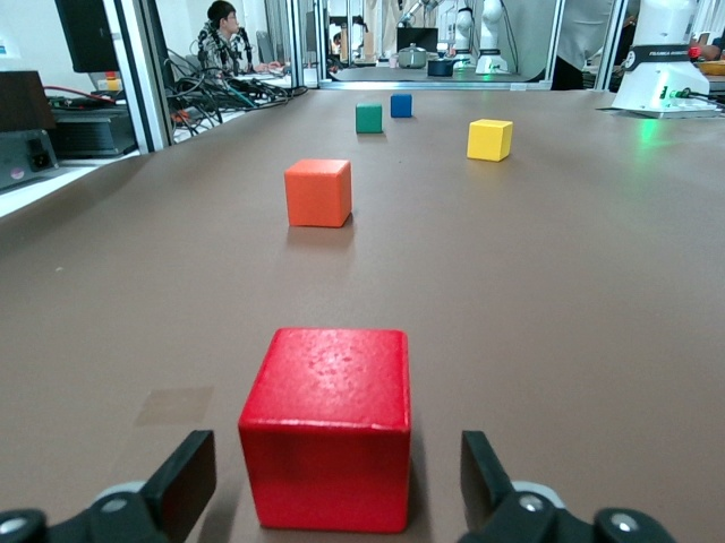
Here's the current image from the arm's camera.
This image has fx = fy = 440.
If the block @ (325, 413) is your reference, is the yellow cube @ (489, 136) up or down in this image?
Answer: up
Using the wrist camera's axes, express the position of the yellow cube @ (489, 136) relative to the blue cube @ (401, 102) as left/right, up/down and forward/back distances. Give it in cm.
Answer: 9.0 to the right, 20.9 down, 40.6 back
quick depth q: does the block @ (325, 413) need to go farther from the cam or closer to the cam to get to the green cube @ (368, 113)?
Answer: farther
